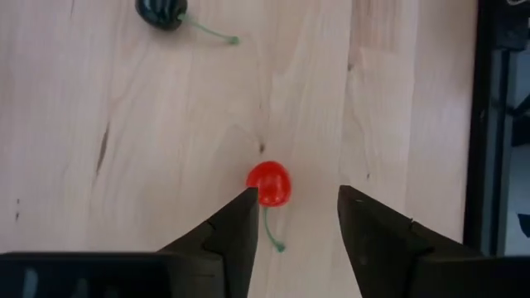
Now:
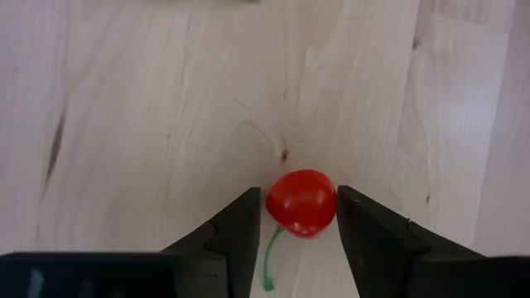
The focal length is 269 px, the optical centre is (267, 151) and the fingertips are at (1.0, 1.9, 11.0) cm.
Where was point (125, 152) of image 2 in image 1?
[150, 152]
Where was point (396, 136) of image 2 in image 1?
[340, 132]
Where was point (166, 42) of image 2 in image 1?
[176, 74]
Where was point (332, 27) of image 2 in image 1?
[290, 59]
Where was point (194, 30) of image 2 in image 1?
[195, 65]
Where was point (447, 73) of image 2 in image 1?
[374, 86]
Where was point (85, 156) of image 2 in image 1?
[123, 157]
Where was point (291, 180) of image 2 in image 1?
[260, 169]
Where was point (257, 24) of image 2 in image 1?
[238, 59]
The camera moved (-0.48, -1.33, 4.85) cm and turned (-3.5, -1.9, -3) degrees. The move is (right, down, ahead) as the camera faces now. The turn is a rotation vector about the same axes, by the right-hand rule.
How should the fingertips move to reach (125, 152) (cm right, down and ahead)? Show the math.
In image 1: (150, 152)
Lens distortion: small
With the camera's turn undone = (150, 152) rotated by (3.5, 1.9, 3) degrees = (161, 130)
Shift in x = 161 - 125 = 36 px
Pixels from centre = 161 - 267 = -106 px
Depth = (focal length * move right - pixels from centre * move ahead) / shift = (269 * (-0.48) - (-106) * 4.85) / 36 = (-129.12 - (-514.1)) / 36 = 384.98 / 36 = 10.7 cm
Right of the camera = (x - centre x) * depth / focal length = (125 - 267) * 10.7 / 269 = -5.6 cm
Down from the camera = (y - centre y) * depth / focal length = (152 - 151) * 10.7 / 269 = 0.0 cm
Offset = (right, down, depth) - fingertips = (-5.6, 0.0, 10.7) - (1.0, 1.9, 11.0) = (-6.6, -1.9, -0.3) cm
Between the fingers? no
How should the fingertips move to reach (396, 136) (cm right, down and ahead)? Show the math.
In image 1: (340, 132)
Lens distortion: small
With the camera's turn undone = (340, 132) rotated by (3.5, 1.9, 3) degrees = (351, 119)
Shift in x = 351 - 396 = -45 px
Pixels from centre = 351 - 267 = 84 px
Depth = (focal length * move right - pixels from centre * move ahead) / shift = (269 * (-0.48) - 84 * 4.85) / (-45) = (-129.12 - 407.4) / (-45) = -536.52 / (-45) = 11.9 cm
Right of the camera = (x - centre x) * depth / focal length = (396 - 267) * 11.9 / 269 = 5.7 cm
Down from the camera = (y - centre y) * depth / focal length = (136 - 151) * 11.9 / 269 = -0.7 cm
Offset = (right, down, depth) - fingertips = (5.7, -0.7, 11.9) - (1.0, 1.9, 11.0) = (4.7, -2.6, 0.9) cm
Between the fingers? no
